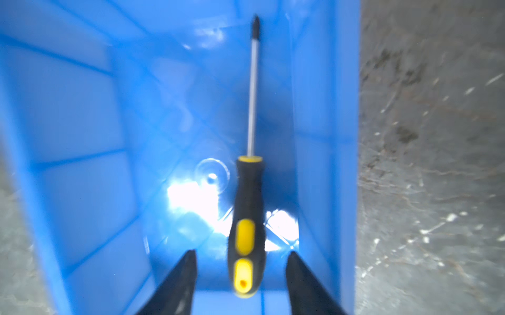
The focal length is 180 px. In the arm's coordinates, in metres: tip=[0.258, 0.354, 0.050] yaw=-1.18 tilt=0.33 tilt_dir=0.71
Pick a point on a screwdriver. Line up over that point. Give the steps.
Screwdriver: pixel (247, 218)
Where the gripper would land: (242, 248)
Offset right in the picture ≈ 0.003 m
Offset up in the picture ≈ 0.015 m
Picture right, in the arm's axes = (cos(yaw), sin(yaw)) = (cos(-1.18), sin(-1.18)) = (0.381, -0.925)
Picture up, in the arm's axes = (-sin(yaw), cos(yaw)) = (0.925, 0.381)
Move = offset right × picture right + offset up × picture up = 0.003 × (0.381, -0.925) + 0.015 × (0.925, 0.381) = (0.015, 0.003) m
New position = tip + move = (0.258, 0.354) + (0.015, 0.003) = (0.273, 0.357) m
Length of the move = √(0.015² + 0.003²) = 0.015 m
Already lined up (within 0.02 m)? 0.015 < 0.02, so yes
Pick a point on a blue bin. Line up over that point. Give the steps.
Blue bin: pixel (76, 114)
Where the gripper would land: (242, 248)
Offset right in the picture ≈ -0.086 m
Offset up in the picture ≈ 0.071 m
Picture right, in the arm's axes = (cos(yaw), sin(yaw)) = (cos(-1.18), sin(-1.18)) = (0.381, -0.925)
Picture up, in the arm's axes = (-sin(yaw), cos(yaw)) = (0.925, 0.381)
Move = offset right × picture right + offset up × picture up = -0.086 × (0.381, -0.925) + 0.071 × (0.925, 0.381) = (0.033, 0.107) m
New position = tip + move = (0.258, 0.354) + (0.033, 0.107) = (0.291, 0.461) m
Length of the move = √(0.033² + 0.107²) = 0.112 m
Already lined up (within 0.02 m)? 0.112 ≥ 0.02, so no
